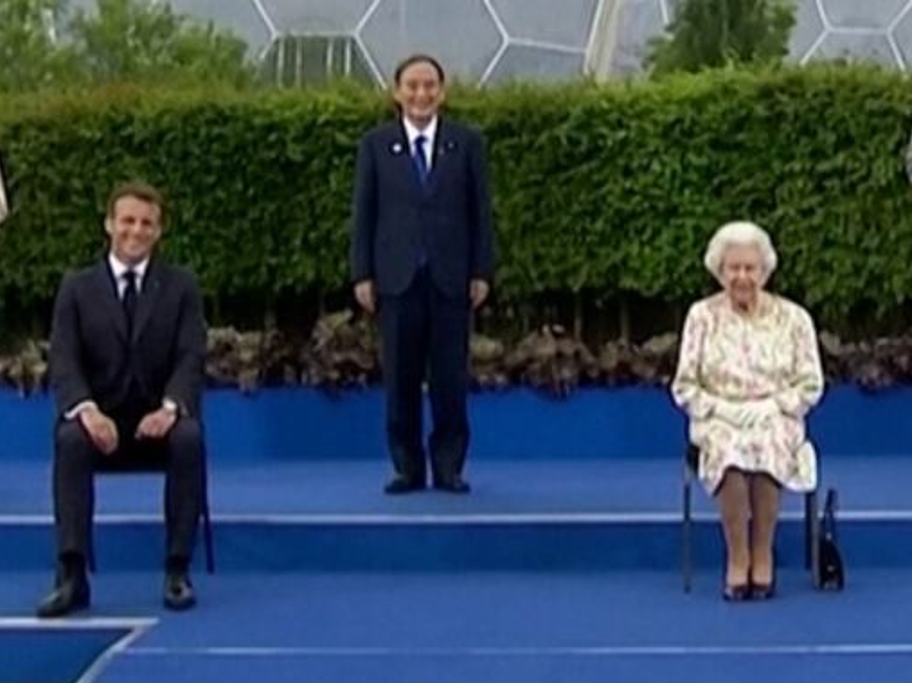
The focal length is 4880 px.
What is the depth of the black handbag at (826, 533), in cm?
1480.5
